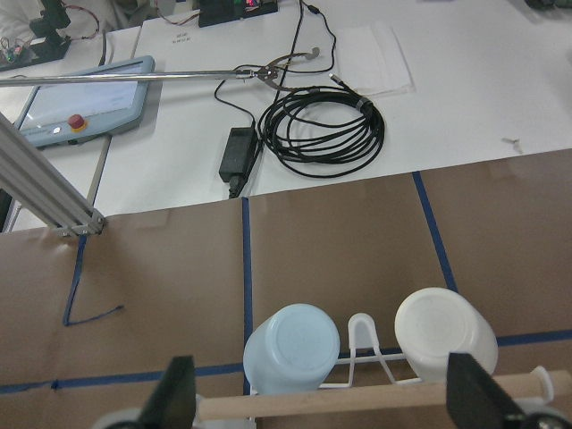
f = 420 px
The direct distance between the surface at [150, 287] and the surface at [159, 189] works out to 24.2 cm.
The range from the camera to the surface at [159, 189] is 73.1 cm.
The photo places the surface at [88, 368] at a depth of 49.2 cm.
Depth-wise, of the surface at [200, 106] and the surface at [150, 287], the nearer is the surface at [150, 287].
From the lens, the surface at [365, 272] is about 49.7 cm away.
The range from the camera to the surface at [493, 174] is 53.8 cm.
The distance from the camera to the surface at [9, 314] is 55.3 cm.
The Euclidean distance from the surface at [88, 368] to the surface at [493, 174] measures 55.6 cm.
